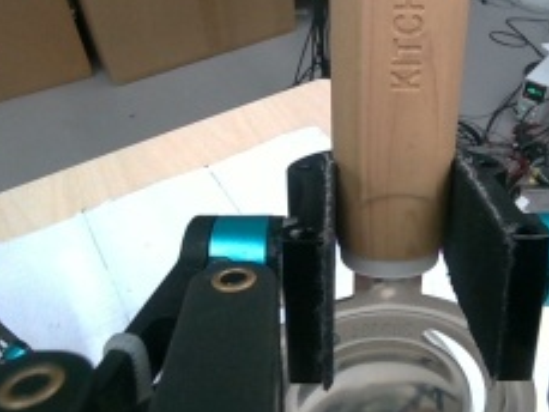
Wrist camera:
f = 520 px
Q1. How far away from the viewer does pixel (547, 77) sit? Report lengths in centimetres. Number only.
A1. 150

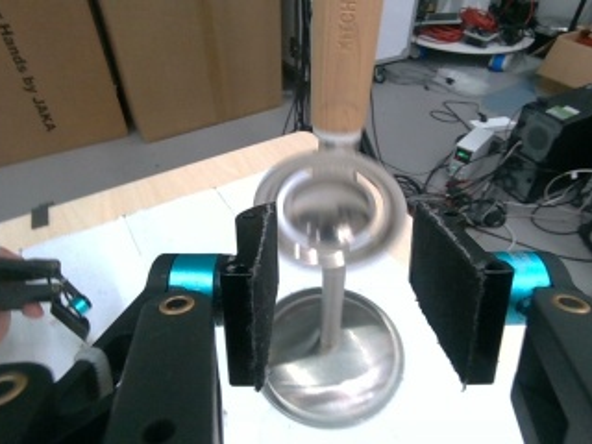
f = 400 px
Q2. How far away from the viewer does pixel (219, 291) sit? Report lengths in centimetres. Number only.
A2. 8

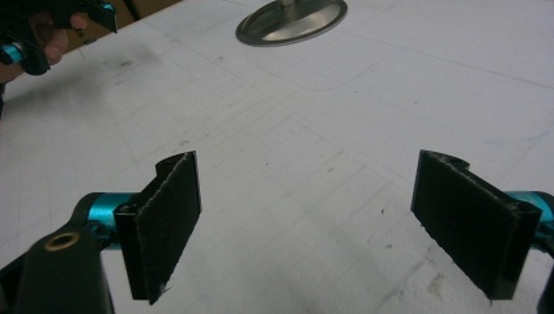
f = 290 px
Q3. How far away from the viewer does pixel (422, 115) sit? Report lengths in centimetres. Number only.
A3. 19

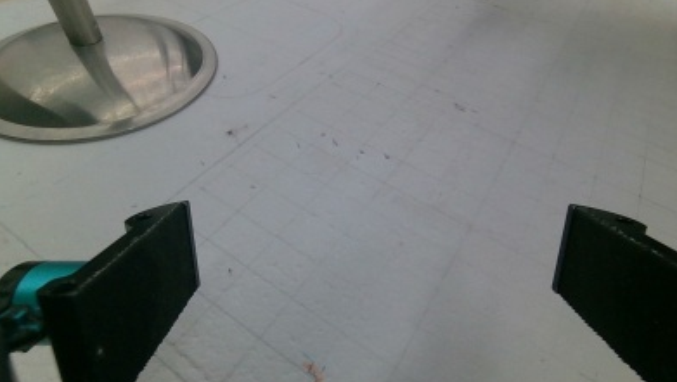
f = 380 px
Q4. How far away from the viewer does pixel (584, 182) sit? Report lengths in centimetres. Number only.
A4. 22

